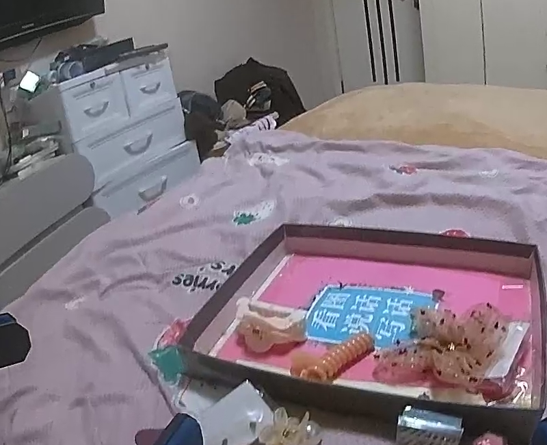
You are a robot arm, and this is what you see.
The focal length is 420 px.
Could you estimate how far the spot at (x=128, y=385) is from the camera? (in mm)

366

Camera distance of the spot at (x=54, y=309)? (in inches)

21.1

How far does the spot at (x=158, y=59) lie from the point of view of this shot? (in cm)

162.2

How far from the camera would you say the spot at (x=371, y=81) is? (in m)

3.368

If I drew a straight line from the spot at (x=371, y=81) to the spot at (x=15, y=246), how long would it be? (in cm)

301.4

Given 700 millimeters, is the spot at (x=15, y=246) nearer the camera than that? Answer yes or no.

No

